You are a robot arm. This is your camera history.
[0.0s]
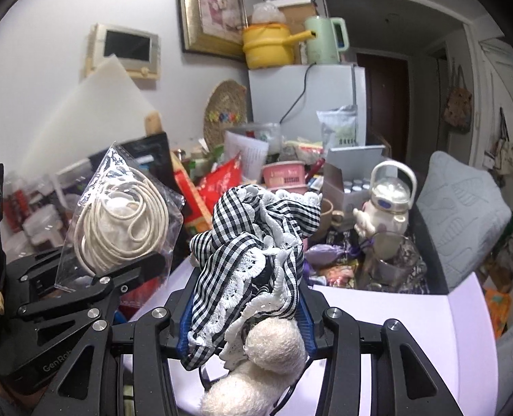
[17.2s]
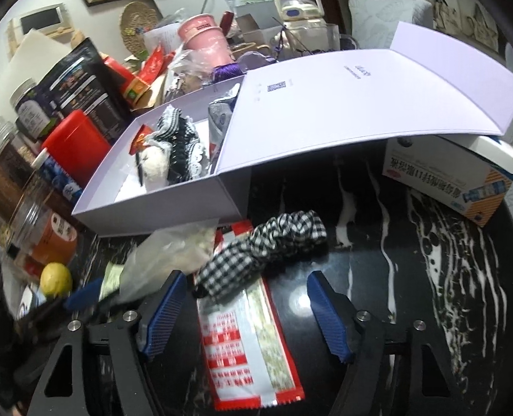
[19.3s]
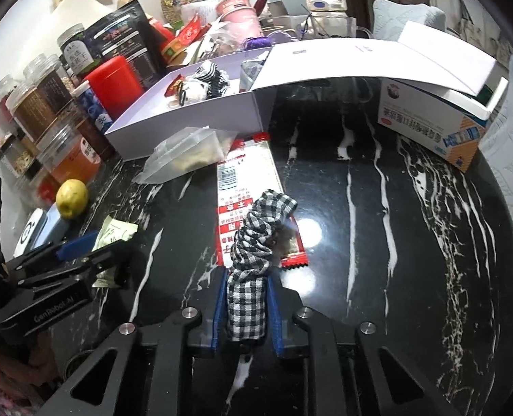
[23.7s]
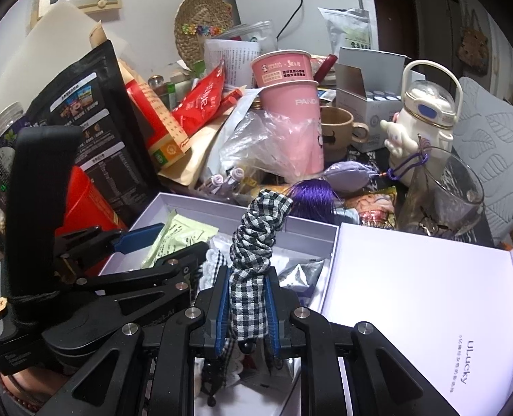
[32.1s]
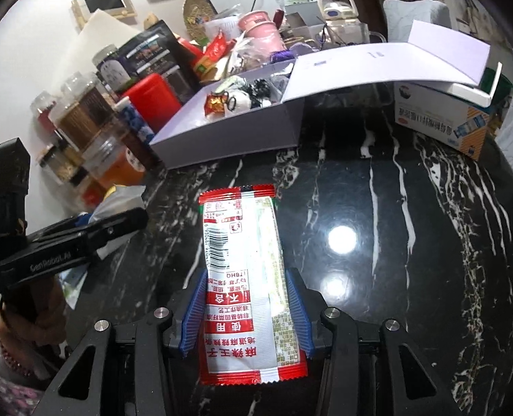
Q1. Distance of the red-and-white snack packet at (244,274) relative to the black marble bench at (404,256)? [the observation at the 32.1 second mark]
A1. 4.4 in

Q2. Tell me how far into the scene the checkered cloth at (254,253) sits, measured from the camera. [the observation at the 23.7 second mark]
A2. 4.2 in

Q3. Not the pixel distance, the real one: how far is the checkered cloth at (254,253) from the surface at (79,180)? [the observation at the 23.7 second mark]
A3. 8.2 in

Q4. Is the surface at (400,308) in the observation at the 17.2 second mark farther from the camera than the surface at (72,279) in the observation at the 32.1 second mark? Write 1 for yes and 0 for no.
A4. 0

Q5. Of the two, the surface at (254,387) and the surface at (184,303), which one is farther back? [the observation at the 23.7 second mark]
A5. the surface at (254,387)

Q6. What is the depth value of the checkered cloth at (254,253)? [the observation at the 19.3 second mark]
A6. 4.3 in

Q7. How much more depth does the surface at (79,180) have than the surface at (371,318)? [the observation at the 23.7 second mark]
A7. 2.1 in

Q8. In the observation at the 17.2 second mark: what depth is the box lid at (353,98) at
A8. 5.0 in

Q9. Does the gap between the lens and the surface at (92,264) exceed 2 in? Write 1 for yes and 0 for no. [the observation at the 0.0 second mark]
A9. 1

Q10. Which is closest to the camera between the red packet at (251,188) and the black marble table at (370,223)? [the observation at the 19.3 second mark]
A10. the black marble table

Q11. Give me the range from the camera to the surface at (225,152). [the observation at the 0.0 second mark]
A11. 20.7 in

